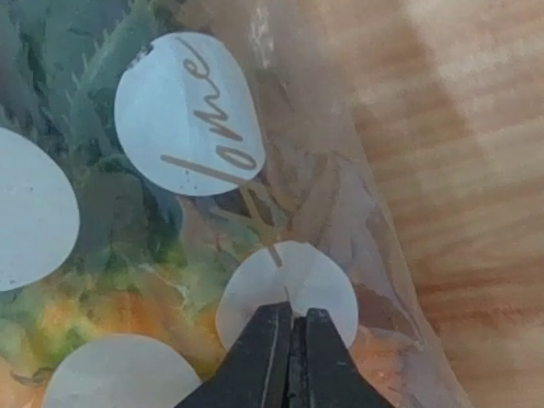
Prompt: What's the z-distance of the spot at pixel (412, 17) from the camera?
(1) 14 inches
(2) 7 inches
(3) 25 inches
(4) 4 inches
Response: (2) 7 inches

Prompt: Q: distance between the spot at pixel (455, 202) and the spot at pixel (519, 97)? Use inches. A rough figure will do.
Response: 1 inch.

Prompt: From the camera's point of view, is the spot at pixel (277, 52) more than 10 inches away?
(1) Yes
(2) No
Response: (2) No

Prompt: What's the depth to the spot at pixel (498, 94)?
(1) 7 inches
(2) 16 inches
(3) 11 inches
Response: (1) 7 inches

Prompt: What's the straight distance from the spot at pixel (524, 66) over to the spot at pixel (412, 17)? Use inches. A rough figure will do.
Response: 1 inch.

